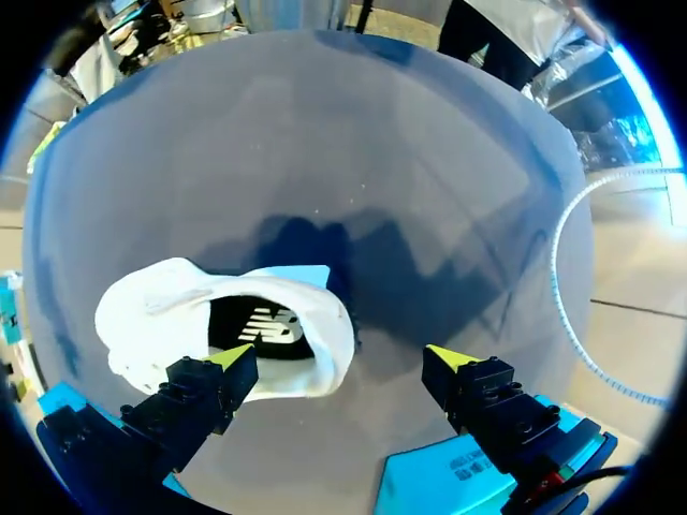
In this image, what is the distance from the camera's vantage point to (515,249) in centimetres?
25.2

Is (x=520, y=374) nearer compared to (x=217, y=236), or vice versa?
(x=217, y=236)

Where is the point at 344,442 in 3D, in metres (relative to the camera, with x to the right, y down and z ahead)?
(0.003, 0.235, 0.229)

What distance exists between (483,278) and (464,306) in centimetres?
4.5

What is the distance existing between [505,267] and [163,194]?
1.429ft

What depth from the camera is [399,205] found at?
0.23 metres

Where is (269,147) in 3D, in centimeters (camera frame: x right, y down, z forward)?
(-7.5, -12.0, 20.7)

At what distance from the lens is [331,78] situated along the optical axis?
211 millimetres

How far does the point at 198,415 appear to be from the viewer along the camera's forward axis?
49mm

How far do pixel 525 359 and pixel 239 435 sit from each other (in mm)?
456

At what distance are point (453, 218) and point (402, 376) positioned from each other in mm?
192

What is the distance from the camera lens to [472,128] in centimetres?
23.9

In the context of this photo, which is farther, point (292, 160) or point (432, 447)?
point (432, 447)

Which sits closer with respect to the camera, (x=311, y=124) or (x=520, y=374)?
(x=311, y=124)

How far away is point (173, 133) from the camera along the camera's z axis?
0.19m

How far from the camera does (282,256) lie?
213 mm

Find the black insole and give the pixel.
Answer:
[263,326]

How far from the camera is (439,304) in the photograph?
0.24m
